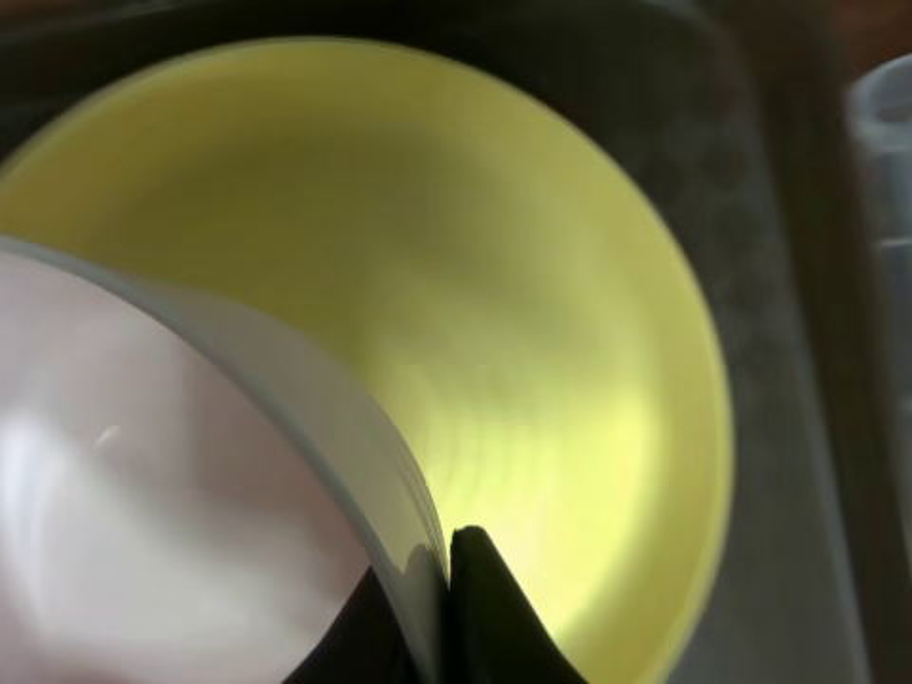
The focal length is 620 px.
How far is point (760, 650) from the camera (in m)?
0.17
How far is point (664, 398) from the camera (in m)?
0.15
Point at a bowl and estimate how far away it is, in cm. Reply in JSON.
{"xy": [67, 477], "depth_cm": 12.7}
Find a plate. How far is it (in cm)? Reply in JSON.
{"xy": [559, 361], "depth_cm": 15.5}
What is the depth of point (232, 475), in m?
0.13
